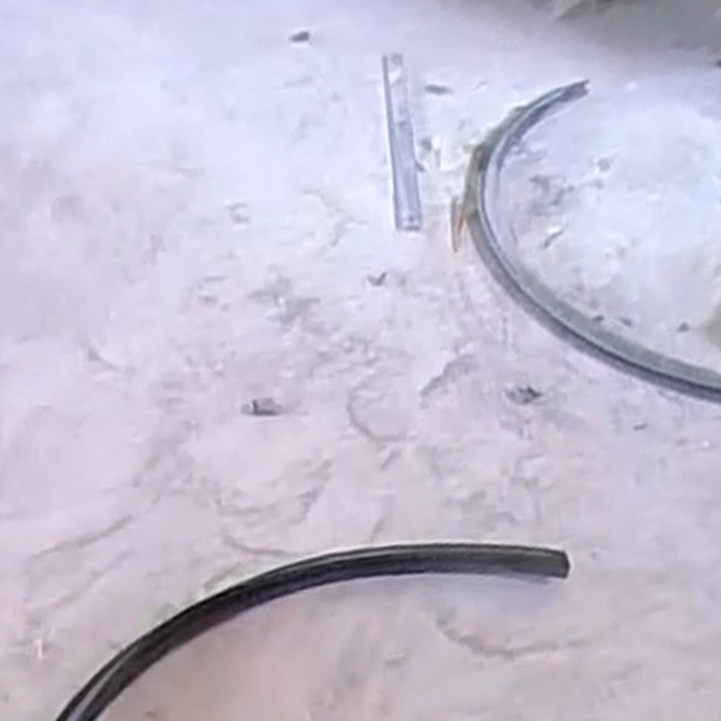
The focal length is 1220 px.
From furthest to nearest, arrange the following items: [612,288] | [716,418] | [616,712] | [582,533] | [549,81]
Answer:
[549,81] > [612,288] > [716,418] > [582,533] > [616,712]

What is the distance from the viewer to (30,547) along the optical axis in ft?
2.477

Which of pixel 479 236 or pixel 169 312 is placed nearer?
pixel 169 312

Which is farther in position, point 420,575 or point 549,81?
point 549,81

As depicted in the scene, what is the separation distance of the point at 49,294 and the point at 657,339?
48.4 cm

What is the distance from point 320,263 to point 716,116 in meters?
0.535

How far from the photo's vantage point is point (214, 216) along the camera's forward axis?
1043mm

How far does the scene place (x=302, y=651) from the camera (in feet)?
2.304

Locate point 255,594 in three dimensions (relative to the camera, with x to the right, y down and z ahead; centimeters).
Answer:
(-6.4, 14.2, 73.3)

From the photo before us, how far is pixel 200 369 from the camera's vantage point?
90.1cm

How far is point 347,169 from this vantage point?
114.3cm

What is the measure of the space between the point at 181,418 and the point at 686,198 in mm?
569

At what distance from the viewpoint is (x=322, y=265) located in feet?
3.318

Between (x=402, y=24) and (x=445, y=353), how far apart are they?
0.578 m

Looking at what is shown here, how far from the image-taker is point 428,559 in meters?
0.767

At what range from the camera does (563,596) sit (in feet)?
2.500

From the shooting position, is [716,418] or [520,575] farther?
[716,418]

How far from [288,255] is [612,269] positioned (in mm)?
278

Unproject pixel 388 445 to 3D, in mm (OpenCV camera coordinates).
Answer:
(20, 61, 860)

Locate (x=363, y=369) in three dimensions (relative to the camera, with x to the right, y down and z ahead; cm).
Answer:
(0.2, 0.7, 91.6)

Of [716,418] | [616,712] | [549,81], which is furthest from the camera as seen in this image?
[549,81]

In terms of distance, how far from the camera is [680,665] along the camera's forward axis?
29.05 inches

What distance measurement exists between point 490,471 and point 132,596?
0.875ft
